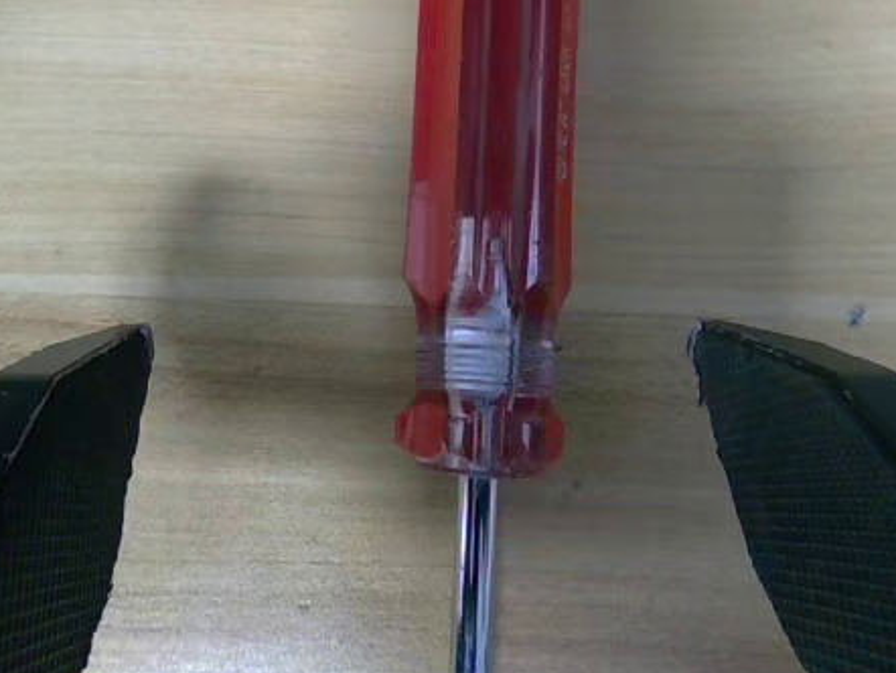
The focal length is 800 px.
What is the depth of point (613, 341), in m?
0.117
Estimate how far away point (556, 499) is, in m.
0.113
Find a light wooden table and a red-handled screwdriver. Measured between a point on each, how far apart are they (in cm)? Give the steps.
Light wooden table: pixel (9, 94), depth ≈ 12.6 cm
Red-handled screwdriver: pixel (493, 155), depth ≈ 10.4 cm
Difference across the image ≈ 7.4 cm
Depth difference = 12.6 − 10.4 = 2.2 cm
Distance = √(difference across the image² + depth difference²) = √(7.4² + 2.2²) = 7.7 cm
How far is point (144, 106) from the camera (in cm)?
12.5
